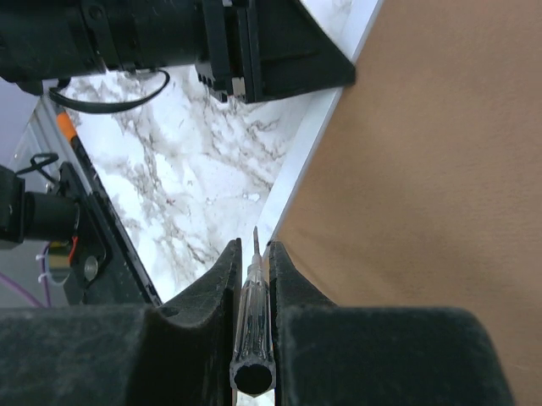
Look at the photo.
The spot at (213,48) — depth? Answer in a sentence. Answer: The distance from the camera to the spot at (213,48) comes out to 173 mm.
Is the spot at (78,270) further away from the camera than the spot at (288,77)? Answer: yes
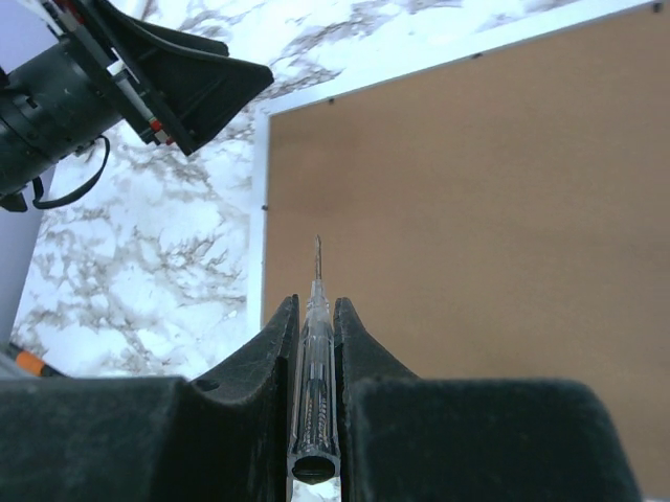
The spot at (275,484) — depth? Answer in a sentence. Answer: The distance from the camera to the spot at (275,484) comes out to 75 mm.
Is the spot at (370,311) further away from the camera than the spot at (500,302)? Answer: yes
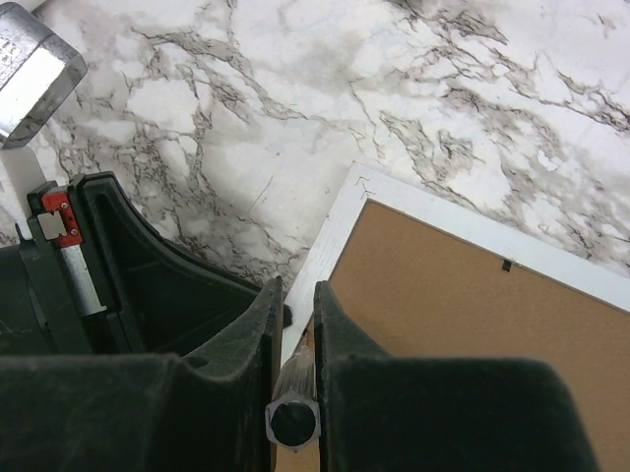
The spot at (266,147) — depth? Answer in a sentence. Answer: The distance from the camera to the spot at (266,147) comes out to 269 mm.
Is the spot at (556,275) further away from the camera than the spot at (255,91)? Answer: no
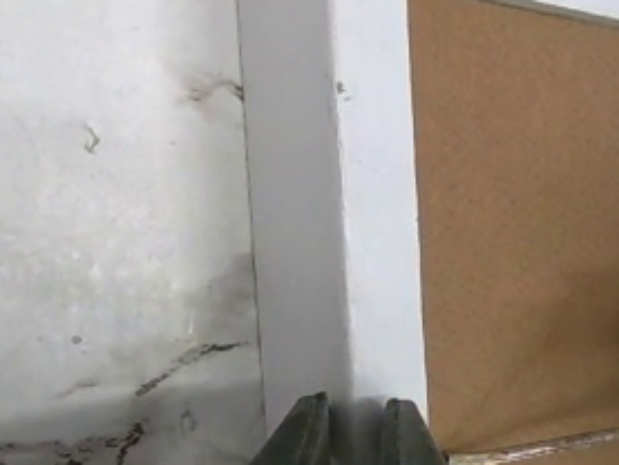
The spot at (135,168) — depth? Answer in a sentence. Answer: The distance from the camera to the spot at (135,168) comes out to 149 mm.
